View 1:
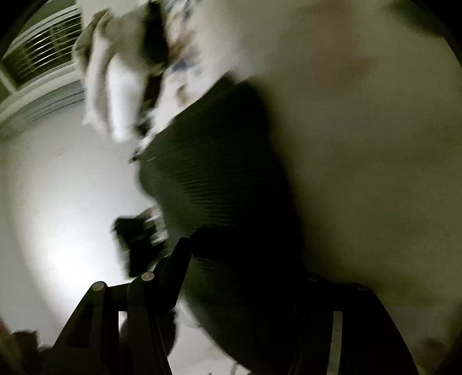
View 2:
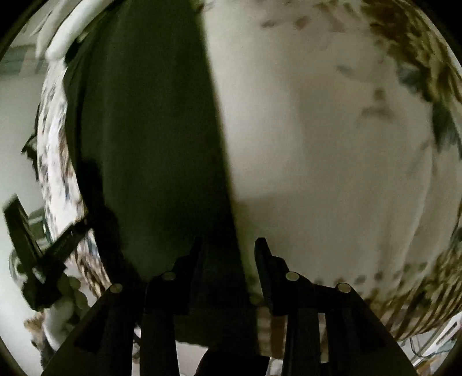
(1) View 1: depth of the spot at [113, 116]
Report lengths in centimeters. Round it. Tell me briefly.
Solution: 31 cm.
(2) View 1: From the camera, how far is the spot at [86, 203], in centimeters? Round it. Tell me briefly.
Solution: Maybe 152 cm.
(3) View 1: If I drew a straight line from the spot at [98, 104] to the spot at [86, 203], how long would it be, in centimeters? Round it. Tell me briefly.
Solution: Around 187 cm.
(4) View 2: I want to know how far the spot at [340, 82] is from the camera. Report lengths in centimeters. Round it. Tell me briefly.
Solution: I'd say 9 cm.
